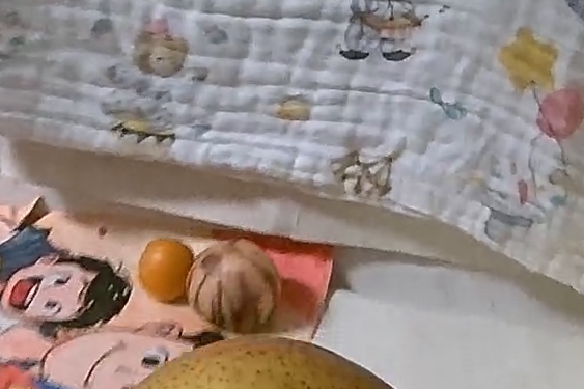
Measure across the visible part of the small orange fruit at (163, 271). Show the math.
Real size ≈ 3.7 cm
Endpoints: (157, 301), (170, 238)
Size in pixels = sqrt((170 - 157)^2 + (301 - 238)^2) = 64 px
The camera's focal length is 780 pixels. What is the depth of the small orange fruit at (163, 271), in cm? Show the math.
Distance = focal length * real size / size in pixels = 780 * 3.7 / 64 = 45.1 cm
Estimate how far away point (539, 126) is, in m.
0.359
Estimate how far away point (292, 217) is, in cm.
44.4
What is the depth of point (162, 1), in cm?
39.1
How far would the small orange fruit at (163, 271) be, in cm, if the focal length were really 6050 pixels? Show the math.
Distance = focal length * real size / size in pixels = 6050 * 3.7 / 64 = 349.8 cm
